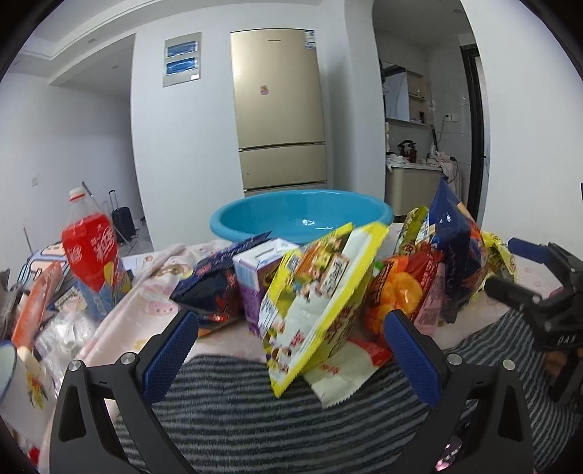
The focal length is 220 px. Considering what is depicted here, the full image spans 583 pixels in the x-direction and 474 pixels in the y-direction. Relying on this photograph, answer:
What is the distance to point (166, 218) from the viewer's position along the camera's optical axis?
169.5 cm

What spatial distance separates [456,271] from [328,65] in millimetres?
1946

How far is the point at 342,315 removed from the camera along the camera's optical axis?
0.488 ft

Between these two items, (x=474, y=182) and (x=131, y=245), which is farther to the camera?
(x=131, y=245)

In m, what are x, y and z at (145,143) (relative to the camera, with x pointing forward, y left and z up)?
(1.399, 1.193, 0.833)

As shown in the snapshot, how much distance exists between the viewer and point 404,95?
1.605m

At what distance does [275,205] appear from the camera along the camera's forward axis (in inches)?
21.63

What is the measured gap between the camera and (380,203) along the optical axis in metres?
0.417

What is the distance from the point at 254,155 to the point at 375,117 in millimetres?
874

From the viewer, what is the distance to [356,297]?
152 mm

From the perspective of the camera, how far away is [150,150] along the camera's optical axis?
143.8 centimetres

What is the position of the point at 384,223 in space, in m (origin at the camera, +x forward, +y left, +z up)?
(0.318, -0.141, 0.034)

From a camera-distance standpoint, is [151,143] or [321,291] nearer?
[321,291]

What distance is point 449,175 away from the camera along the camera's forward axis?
1.514 metres

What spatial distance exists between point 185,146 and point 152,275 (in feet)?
5.071

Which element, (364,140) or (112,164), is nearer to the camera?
(364,140)

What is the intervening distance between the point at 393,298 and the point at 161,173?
6.209ft

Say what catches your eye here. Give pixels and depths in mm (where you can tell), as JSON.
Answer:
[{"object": "red drink bottle", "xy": [91, 251]}, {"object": "counter", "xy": [153, 281], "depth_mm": 324}, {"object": "orange snack bag", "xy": [401, 288], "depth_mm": 172}, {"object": "yellow snack bag", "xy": [313, 292], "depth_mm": 148}, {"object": "purple carton", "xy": [255, 281], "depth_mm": 196}, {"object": "blue basin", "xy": [302, 215], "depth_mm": 560}]
